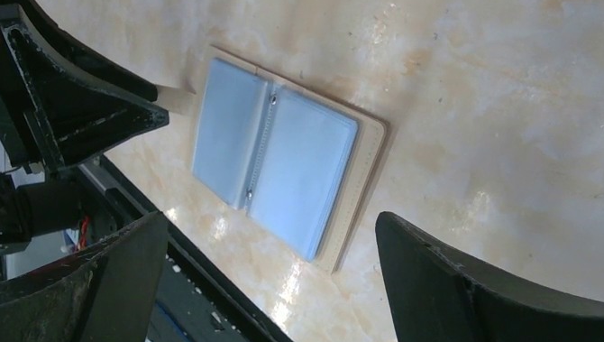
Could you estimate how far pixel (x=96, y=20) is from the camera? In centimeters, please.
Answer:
39.4 centimeters
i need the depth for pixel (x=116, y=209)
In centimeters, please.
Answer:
42.2 centimeters
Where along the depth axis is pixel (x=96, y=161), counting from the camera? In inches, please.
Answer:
17.5 inches
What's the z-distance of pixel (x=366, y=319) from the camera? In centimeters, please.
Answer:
24.2 centimeters
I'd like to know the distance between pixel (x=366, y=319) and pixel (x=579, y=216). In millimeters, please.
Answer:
129 millimeters
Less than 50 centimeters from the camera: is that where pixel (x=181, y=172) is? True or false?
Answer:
true
